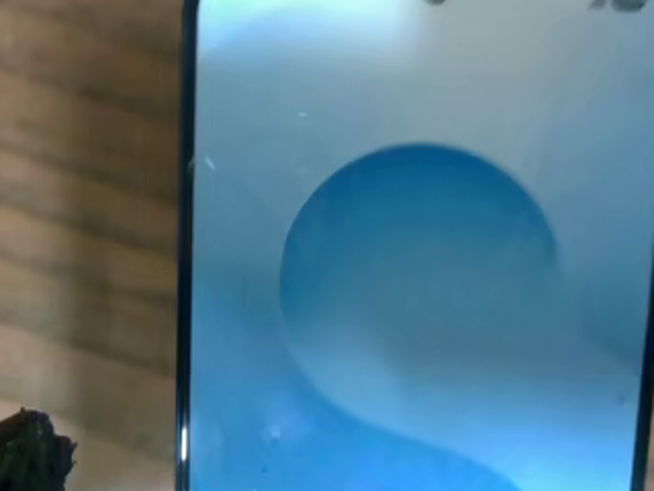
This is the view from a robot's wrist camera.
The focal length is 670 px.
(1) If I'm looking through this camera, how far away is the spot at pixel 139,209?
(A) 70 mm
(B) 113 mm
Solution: (B)
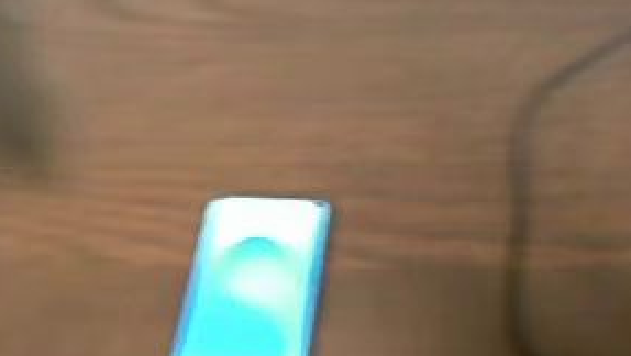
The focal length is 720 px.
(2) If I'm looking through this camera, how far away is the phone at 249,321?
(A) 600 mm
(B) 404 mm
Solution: (B)
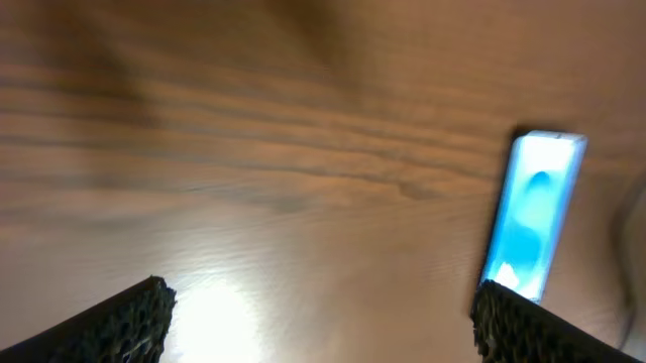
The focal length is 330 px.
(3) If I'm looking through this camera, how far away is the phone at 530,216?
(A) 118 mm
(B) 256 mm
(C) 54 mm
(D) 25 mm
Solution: (B)
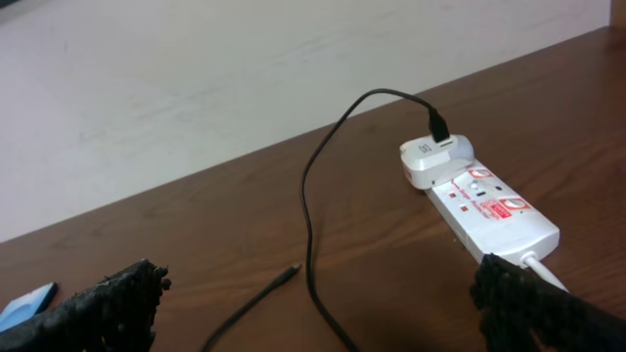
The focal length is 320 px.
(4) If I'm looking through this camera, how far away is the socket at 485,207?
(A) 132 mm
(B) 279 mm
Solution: (B)
